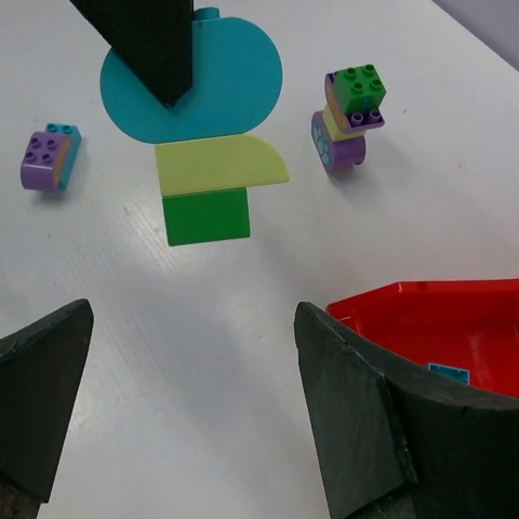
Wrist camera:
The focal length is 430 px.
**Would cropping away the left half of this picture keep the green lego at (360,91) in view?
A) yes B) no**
A

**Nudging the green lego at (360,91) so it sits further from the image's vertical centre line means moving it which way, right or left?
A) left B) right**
B

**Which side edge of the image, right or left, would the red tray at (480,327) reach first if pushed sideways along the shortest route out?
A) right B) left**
A

